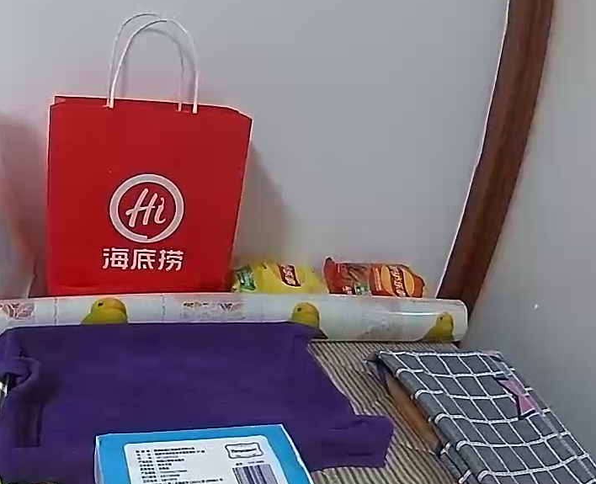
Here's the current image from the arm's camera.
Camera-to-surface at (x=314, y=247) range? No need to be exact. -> 823mm.
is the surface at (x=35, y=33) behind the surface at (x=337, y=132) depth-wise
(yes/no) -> No.
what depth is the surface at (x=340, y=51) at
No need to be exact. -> 716mm.
